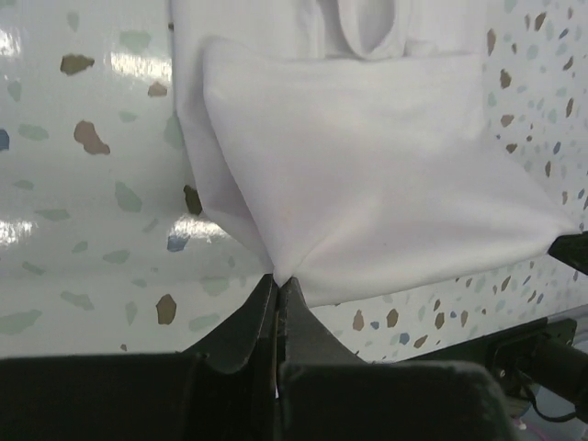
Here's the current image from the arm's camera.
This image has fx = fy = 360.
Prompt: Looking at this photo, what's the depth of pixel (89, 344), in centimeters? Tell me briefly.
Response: Pixel (89, 344) lies at roughly 20.6 cm from the camera.

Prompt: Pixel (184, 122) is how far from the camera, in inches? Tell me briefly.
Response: Measured from the camera, pixel (184, 122) is 7.9 in away.

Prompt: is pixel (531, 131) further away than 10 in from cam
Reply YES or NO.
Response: YES

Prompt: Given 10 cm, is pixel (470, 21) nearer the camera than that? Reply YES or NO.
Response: NO

